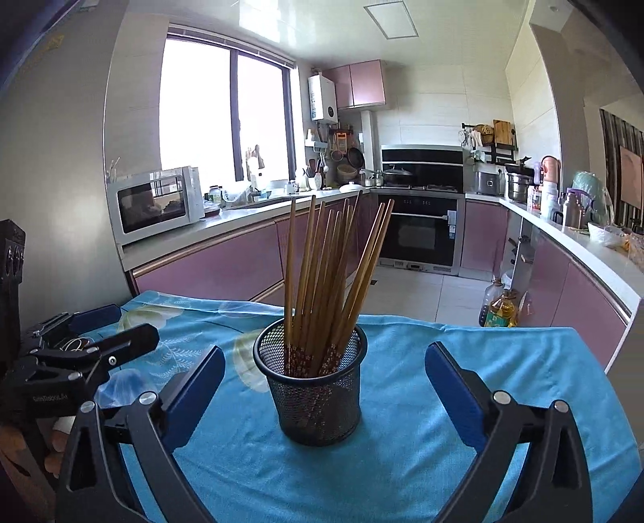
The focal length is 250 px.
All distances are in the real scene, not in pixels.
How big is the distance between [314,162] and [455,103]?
172.4cm

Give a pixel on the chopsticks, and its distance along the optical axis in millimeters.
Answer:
(322, 290), 225 millimeters

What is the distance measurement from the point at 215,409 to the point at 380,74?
9.665 feet

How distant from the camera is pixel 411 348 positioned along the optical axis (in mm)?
304

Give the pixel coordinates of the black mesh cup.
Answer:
(318,394)

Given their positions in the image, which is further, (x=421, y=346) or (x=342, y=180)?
(x=342, y=180)

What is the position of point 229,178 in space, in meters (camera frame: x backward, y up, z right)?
(-1.665, 0.753, -0.710)

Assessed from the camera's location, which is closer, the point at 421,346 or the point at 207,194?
the point at 421,346

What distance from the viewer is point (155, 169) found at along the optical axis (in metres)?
1.041

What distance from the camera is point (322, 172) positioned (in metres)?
2.359

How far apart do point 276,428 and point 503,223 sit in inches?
91.26

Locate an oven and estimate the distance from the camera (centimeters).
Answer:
(419, 237), 220.6 centimeters

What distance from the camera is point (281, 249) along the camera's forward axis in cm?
124.5

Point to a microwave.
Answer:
(157,205)

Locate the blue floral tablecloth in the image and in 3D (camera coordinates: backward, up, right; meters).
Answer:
[483, 362], at (-0.255, -0.108, 0.205)

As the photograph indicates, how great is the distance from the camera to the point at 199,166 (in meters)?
1.403

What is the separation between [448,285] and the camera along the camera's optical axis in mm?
2020

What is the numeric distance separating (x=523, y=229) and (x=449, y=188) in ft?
3.545

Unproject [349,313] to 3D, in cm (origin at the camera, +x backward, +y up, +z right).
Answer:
(-20.7, -3.0, 2.2)

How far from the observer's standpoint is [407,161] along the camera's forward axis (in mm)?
2323

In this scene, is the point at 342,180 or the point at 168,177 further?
the point at 342,180

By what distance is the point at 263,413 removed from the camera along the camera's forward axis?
0.757ft
